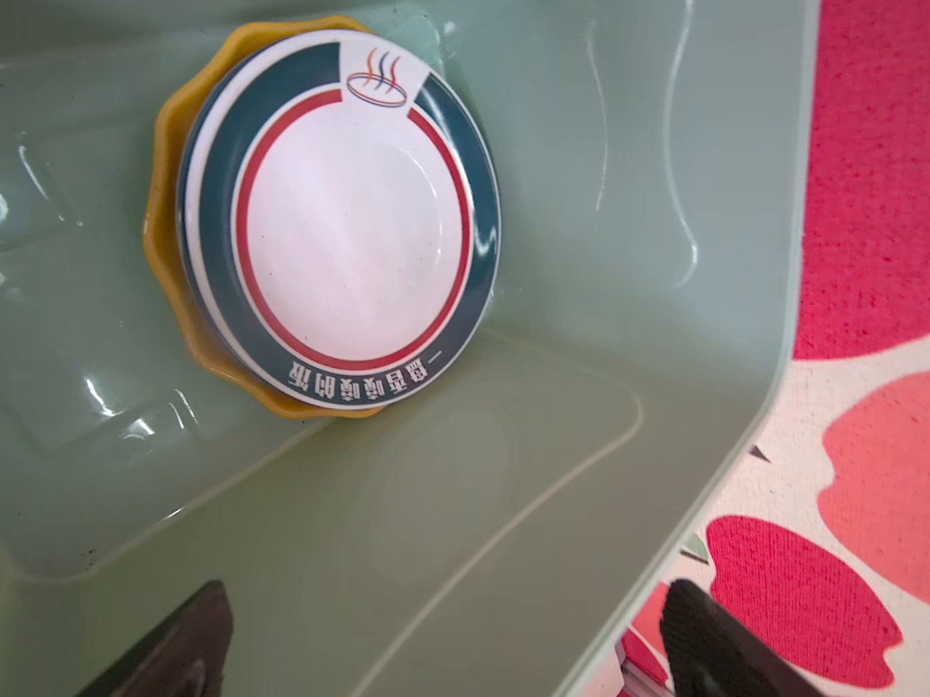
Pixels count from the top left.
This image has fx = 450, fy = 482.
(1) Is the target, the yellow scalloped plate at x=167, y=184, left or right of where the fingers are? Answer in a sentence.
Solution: The yellow scalloped plate at x=167, y=184 lies to the gripper's left.
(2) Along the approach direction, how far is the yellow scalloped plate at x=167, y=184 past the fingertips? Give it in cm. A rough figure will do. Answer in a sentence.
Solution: The forward offset of the yellow scalloped plate at x=167, y=184 from the gripper's fingertips along the tool axis is 14 cm.
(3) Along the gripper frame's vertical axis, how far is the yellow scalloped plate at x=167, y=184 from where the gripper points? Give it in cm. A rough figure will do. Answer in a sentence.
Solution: The up/down move of the end effector in its own frame that lines it up with the yellow scalloped plate at x=167, y=184 is 6 cm up.
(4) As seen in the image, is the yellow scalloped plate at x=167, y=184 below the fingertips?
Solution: No.
